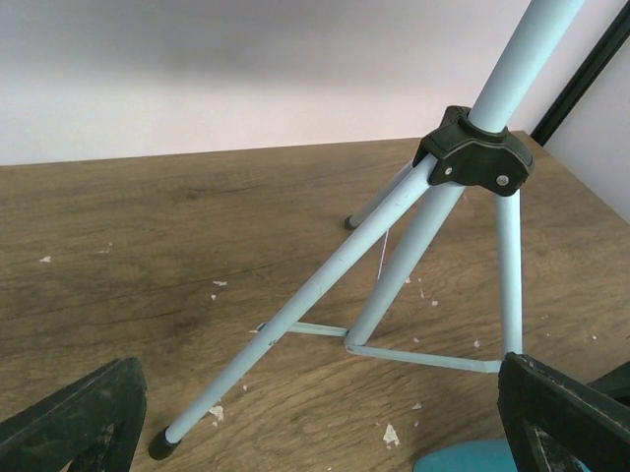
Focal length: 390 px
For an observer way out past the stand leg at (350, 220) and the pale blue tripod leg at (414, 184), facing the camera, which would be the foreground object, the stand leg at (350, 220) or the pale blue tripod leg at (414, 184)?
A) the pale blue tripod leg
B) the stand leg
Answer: B
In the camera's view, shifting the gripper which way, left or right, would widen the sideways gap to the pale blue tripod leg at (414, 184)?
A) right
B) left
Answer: B
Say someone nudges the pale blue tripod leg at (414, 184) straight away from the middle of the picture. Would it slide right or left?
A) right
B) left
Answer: A
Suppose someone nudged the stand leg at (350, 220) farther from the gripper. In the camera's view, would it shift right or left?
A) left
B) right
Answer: B
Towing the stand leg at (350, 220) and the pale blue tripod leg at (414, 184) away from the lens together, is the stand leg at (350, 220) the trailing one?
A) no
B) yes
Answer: A
